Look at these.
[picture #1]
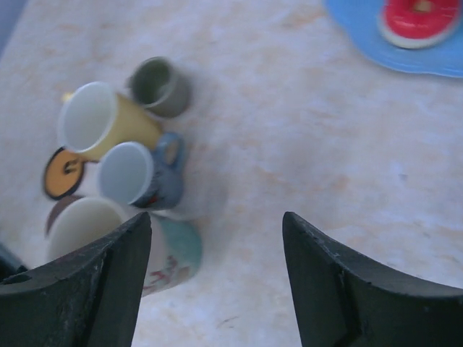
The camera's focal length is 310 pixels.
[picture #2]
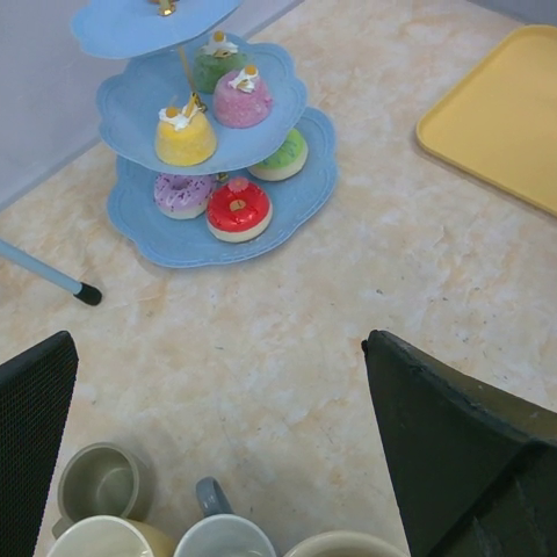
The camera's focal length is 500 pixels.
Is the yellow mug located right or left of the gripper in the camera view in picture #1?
left
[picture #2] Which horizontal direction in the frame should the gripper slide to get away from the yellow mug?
right
